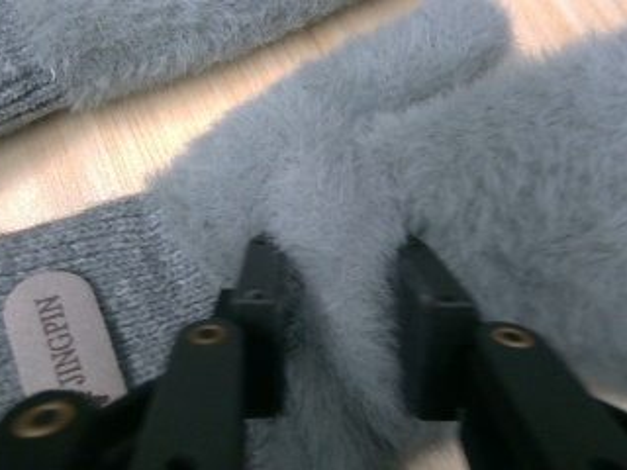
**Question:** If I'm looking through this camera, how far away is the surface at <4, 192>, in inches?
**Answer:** 4.8in

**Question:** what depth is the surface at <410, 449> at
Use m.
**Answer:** 0.082m

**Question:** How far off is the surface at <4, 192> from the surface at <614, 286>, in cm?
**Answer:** 16.0cm

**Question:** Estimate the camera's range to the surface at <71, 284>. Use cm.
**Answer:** 10.7cm

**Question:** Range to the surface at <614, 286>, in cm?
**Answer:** 9.4cm

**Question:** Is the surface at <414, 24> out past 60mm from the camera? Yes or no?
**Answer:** yes

